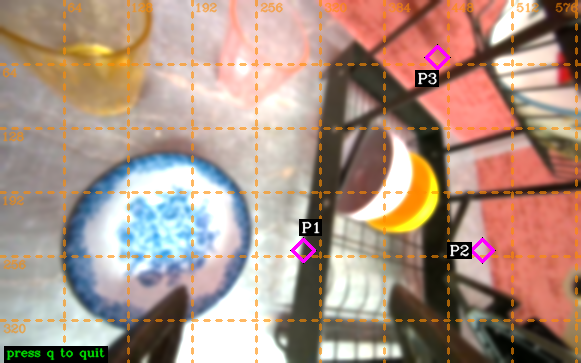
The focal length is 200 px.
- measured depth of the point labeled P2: 0.593 m
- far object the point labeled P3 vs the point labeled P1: The point labeled P3
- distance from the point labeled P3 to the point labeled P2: 0.519 m
